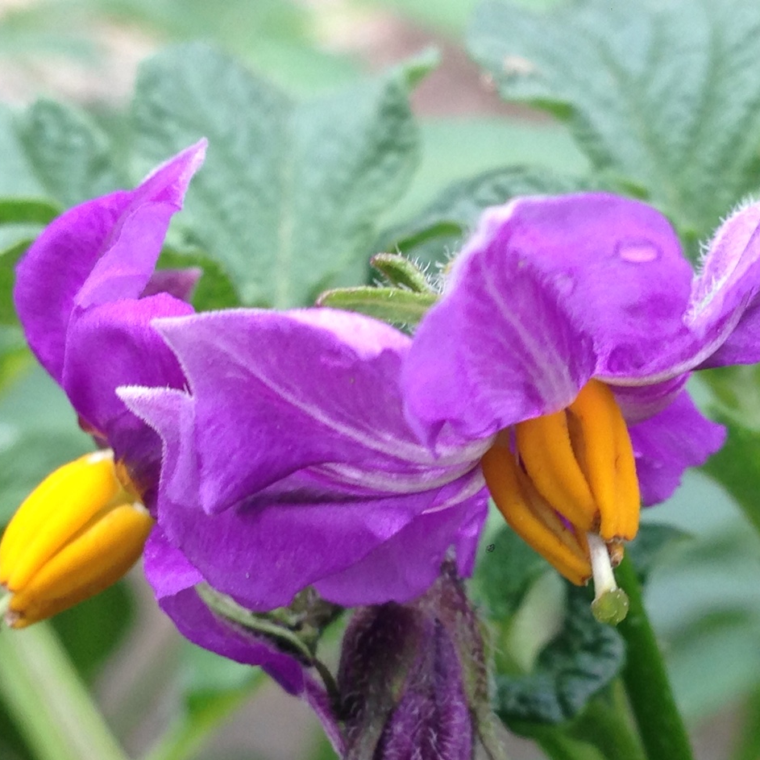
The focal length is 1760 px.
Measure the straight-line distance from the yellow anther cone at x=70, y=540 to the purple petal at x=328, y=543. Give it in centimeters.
1.2
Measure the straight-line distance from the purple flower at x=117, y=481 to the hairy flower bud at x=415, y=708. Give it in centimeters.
1.6
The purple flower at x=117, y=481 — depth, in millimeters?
77
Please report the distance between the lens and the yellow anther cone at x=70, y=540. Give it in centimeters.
7.5
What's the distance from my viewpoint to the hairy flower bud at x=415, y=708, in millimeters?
74
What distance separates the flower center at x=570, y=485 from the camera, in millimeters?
68
